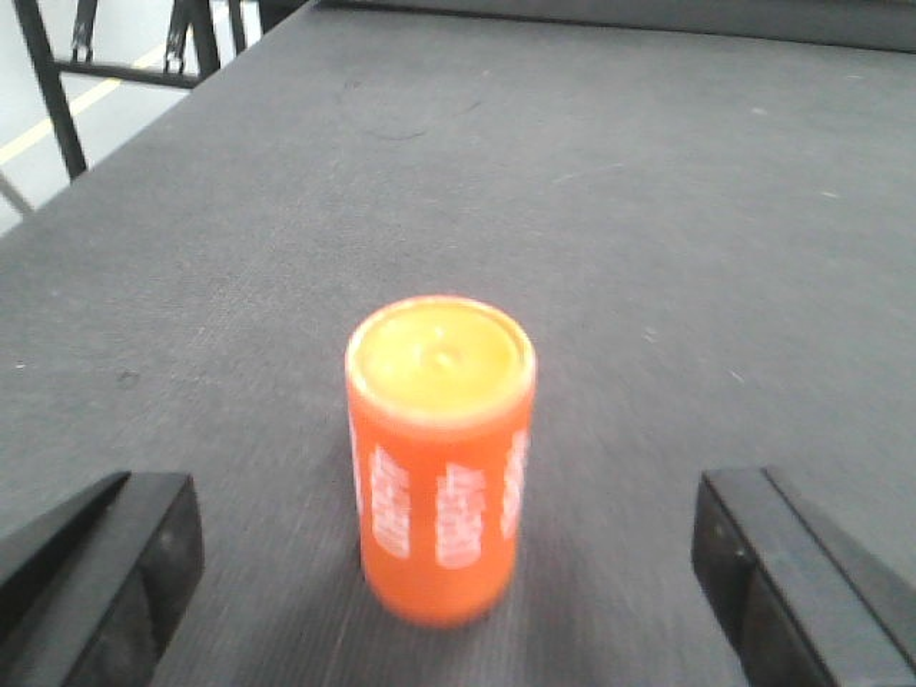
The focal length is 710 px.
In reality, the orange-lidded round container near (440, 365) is 4.1 cm wide.
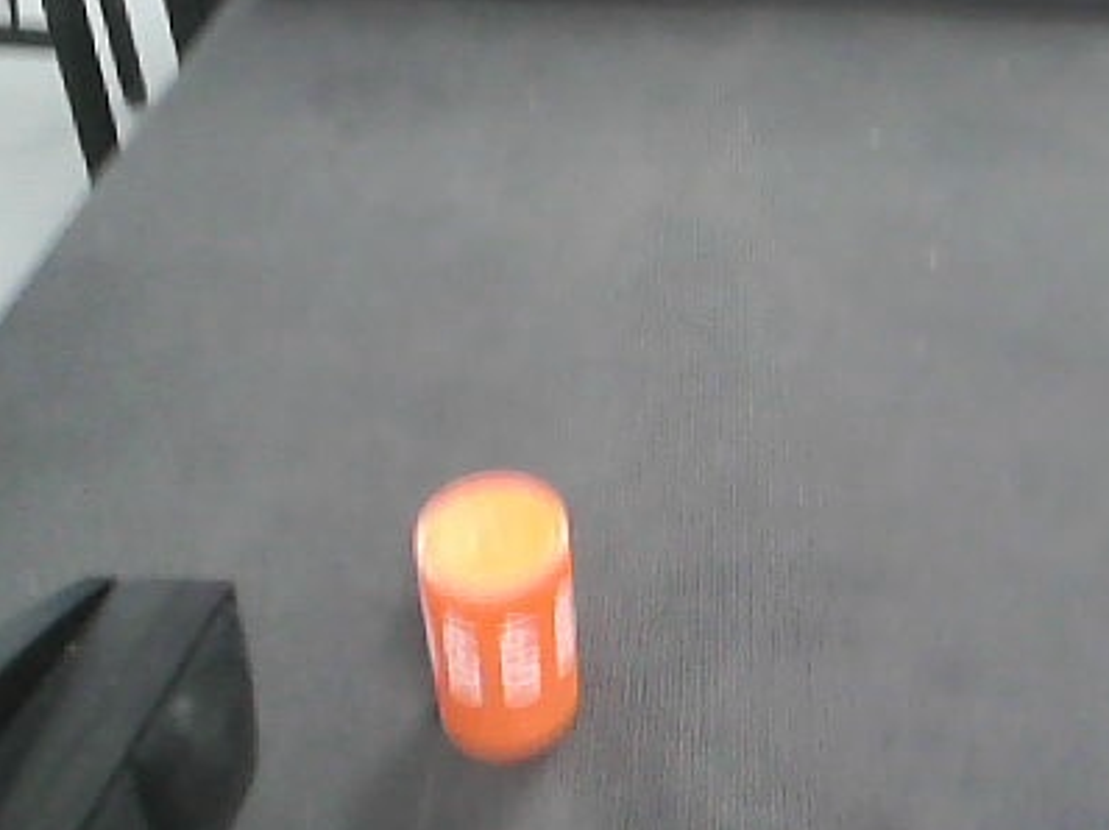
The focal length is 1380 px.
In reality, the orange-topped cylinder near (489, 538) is 4.3 cm wide.
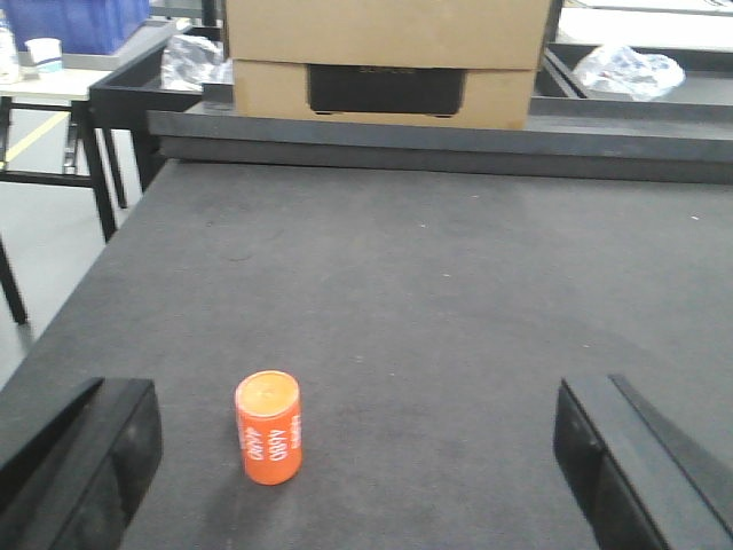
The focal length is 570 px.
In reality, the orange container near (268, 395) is 4.4 cm wide.
